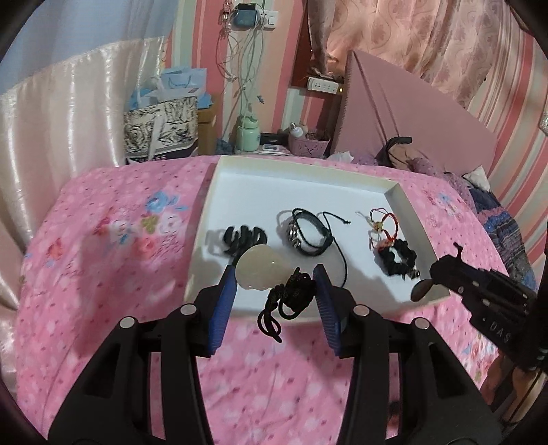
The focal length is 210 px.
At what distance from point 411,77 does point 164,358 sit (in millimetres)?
1295

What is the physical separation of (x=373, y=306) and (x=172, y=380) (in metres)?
0.240

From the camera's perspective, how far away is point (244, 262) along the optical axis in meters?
0.126

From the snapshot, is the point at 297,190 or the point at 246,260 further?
the point at 297,190

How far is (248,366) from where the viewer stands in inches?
6.38

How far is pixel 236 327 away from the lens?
188 mm

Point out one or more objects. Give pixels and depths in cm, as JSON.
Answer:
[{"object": "pale jade pendant", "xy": [258, 271], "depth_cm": 12.3}]

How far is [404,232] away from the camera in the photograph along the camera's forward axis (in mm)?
310

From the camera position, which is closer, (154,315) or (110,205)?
(154,315)

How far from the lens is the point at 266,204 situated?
0.991 ft

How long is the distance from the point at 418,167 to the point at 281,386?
1.060 metres

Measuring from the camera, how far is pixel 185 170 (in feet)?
1.022

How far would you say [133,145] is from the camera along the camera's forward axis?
47.4cm

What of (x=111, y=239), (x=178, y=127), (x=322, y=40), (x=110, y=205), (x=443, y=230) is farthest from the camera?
(x=322, y=40)

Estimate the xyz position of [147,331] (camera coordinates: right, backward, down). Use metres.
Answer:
(-0.050, -0.063, 0.044)

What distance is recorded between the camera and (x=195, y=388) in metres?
0.041

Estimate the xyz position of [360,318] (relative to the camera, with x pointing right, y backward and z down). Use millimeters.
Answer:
(33, -69, 38)

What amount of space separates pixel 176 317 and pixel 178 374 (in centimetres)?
2.8
